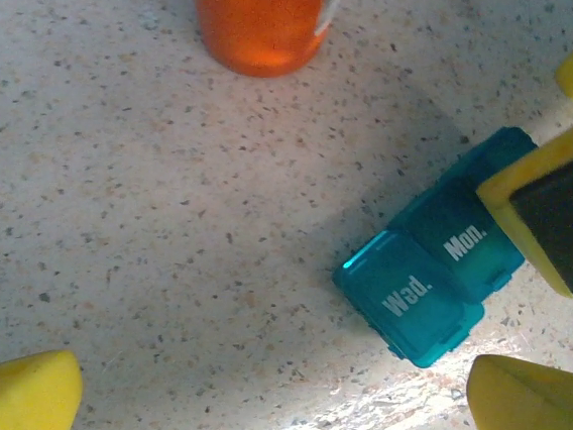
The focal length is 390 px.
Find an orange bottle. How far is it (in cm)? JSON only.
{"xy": [261, 31], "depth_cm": 12.5}
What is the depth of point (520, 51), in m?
0.165
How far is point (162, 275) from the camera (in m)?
0.150
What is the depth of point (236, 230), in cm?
15.3
